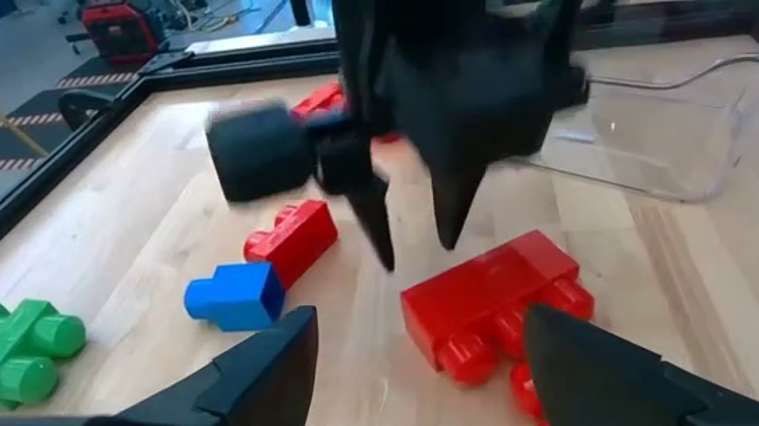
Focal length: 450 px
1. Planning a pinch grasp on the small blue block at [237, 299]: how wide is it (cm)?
The small blue block at [237, 299]: about 4.3cm.
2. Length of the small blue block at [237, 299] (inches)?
About 2.4in.
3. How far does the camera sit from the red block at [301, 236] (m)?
Roughly 0.313m from the viewpoint.
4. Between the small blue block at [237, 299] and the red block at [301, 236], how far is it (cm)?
About 6.6cm.
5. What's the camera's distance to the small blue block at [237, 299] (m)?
Approximately 0.271m.
